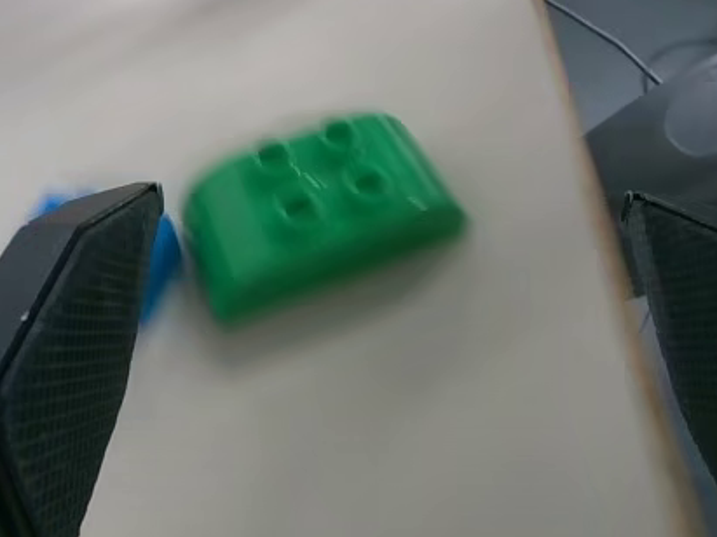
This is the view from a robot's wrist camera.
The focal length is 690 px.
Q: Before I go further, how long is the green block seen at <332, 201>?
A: 6 cm.
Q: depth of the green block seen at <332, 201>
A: 15 cm.
